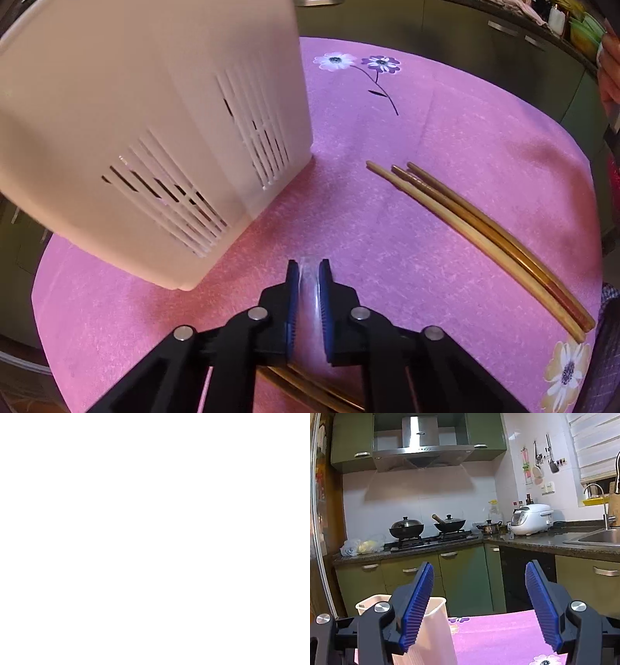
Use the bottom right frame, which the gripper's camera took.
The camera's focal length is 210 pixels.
Query: Any idea how far the surface at <481, 514> is from the table at pixel <496, 664>?
Result: About 2.09 m
Query: Tell me how far into the scene the holder at pixel <431, 644> sits, measured from the camera.
Result: About 0.25 m
Query: Determine whether the surface at <420, 510> is positioned at a distance of less than 0.87 m from the camera.
Result: No
Query: Does the table at pixel <496, 664> appear closer to the camera than the surface at <408, 624> in this picture?
Result: No
Query: The surface at <369, 419> is how far from the camera?
Result: About 1.57 m
